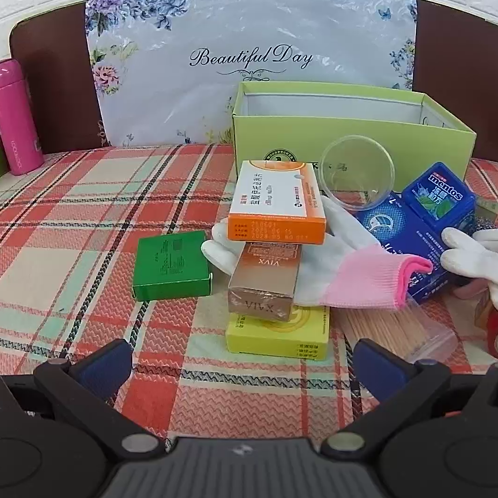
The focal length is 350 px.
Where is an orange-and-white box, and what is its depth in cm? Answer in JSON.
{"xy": [276, 204], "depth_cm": 24.3}
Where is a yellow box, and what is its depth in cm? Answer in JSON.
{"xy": [300, 338], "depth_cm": 21.1}
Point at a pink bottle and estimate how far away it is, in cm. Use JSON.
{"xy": [8, 86], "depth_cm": 40.4}
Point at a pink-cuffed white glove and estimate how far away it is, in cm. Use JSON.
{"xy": [347, 270], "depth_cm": 23.4}
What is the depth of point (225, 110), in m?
0.488
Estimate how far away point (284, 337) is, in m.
0.213
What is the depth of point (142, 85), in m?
0.464
